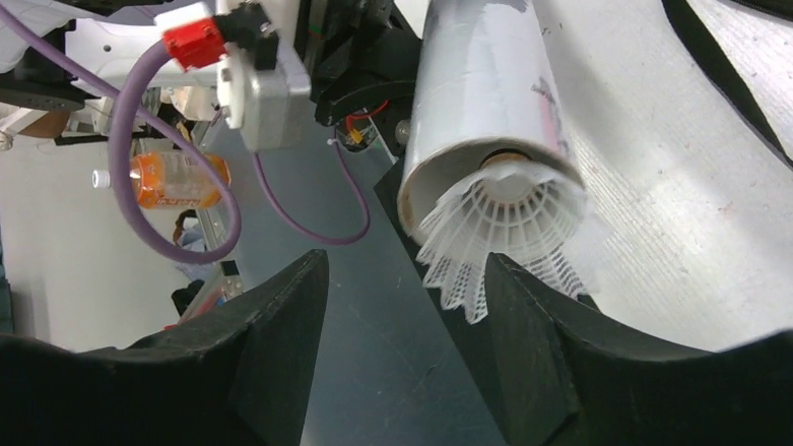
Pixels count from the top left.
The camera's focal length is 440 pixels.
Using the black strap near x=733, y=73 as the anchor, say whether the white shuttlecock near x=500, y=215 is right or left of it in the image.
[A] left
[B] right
[A]
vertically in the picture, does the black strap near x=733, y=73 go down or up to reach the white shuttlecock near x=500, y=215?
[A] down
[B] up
[A]
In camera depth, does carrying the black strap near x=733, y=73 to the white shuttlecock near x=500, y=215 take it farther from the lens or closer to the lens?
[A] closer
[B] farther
[A]
